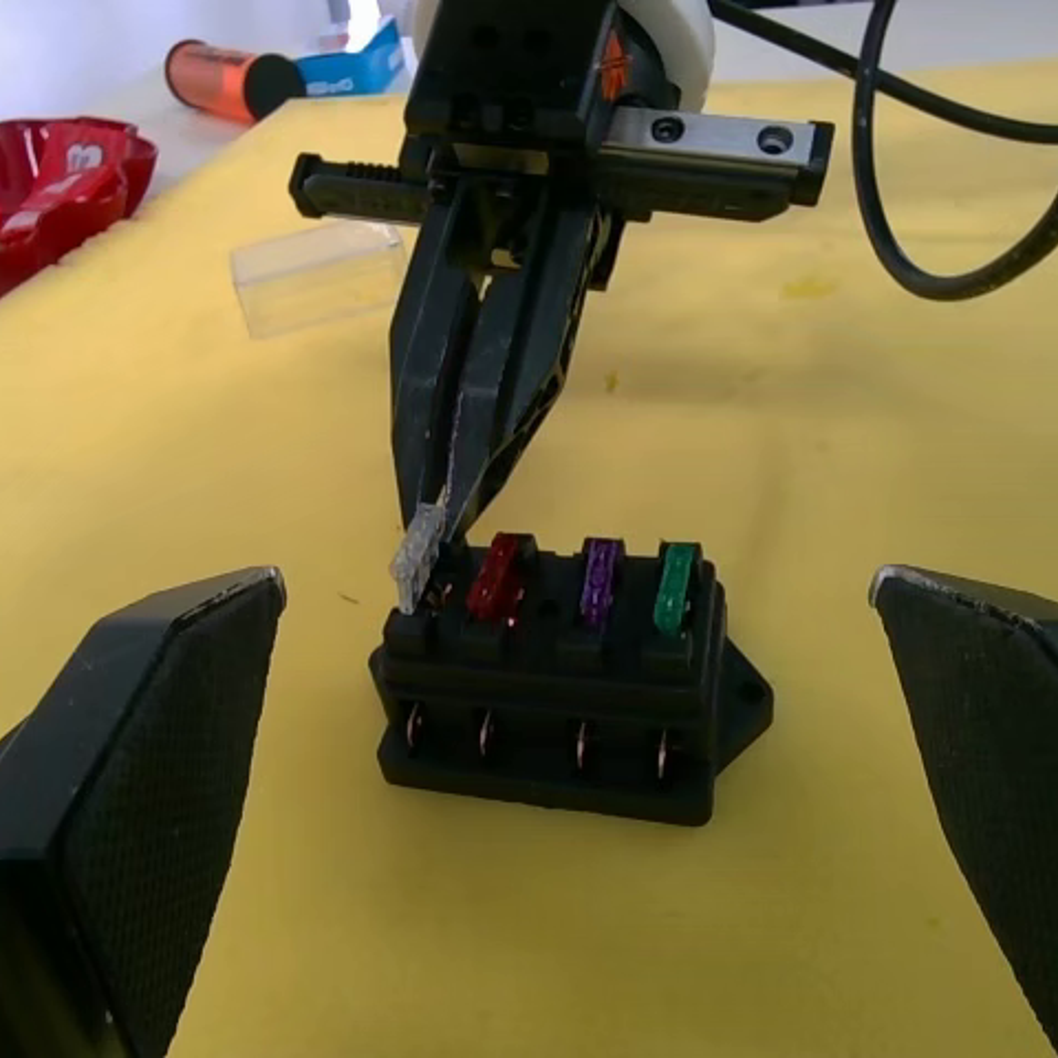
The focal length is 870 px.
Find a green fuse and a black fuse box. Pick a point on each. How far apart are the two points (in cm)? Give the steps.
Green fuse: pixel (668, 611), depth ≈ 15.1 cm
Black fuse box: pixel (523, 699), depth ≈ 15.9 cm
Gap in the image plane ≈ 3.0 cm
Depth gap = 15.9 - 15.1 = 0.8 cm
Straight-line distance = √(gap in the image plane² + depth gap²) = √(3.0² + 0.8²) = 3.1 cm
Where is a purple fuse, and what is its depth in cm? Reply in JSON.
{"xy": [607, 552], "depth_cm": 16.1}
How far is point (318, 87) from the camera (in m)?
0.600
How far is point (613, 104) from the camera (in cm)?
17.1
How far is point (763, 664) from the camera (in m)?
0.179
